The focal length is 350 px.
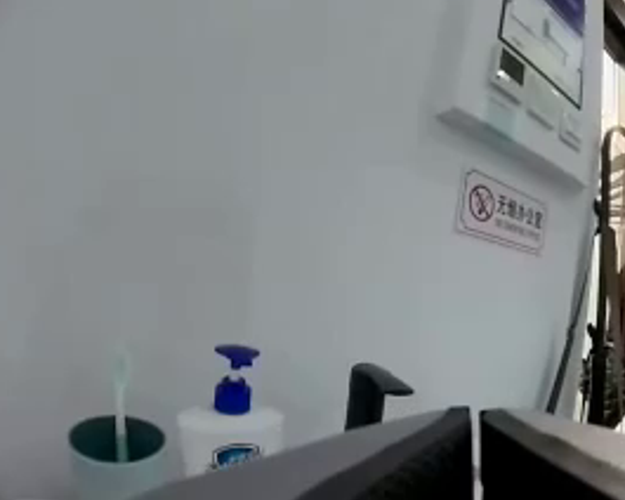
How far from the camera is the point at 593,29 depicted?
64.6cm

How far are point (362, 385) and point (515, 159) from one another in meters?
0.510

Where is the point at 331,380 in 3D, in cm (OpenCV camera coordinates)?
(1.8, 17.2, 47.1)

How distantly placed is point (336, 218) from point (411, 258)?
0.133 m

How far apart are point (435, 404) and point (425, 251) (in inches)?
10.00

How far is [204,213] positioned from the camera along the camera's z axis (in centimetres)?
41.9

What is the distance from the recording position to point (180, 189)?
0.409 metres

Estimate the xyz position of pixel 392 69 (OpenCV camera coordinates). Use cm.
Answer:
(10.4, -27.4, 49.8)

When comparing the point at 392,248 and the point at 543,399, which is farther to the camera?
the point at 543,399

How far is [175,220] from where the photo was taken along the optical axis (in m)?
0.409

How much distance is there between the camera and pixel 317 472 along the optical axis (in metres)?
0.073

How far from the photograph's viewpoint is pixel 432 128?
52.8 centimetres

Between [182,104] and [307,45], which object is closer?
[182,104]

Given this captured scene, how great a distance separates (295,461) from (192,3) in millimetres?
484

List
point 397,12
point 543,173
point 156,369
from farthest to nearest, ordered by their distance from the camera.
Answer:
point 543,173
point 397,12
point 156,369

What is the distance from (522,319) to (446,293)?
0.215 metres

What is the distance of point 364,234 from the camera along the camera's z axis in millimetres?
490

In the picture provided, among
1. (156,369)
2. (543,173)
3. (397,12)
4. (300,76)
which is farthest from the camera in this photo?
(543,173)

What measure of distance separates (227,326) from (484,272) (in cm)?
42.1

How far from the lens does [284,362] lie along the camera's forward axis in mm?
451

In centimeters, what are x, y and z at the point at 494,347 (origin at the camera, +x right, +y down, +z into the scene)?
(31.9, 18.9, 58.1)

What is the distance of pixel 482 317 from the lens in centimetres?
57.0

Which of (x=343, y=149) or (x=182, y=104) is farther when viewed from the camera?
(x=343, y=149)
